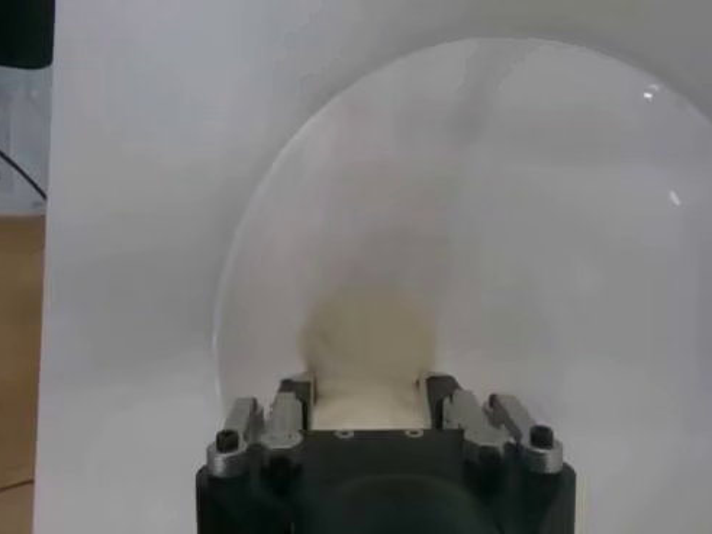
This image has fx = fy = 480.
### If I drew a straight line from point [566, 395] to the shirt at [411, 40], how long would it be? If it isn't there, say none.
none

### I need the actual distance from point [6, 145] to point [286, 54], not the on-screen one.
It's about 68 centimeters.

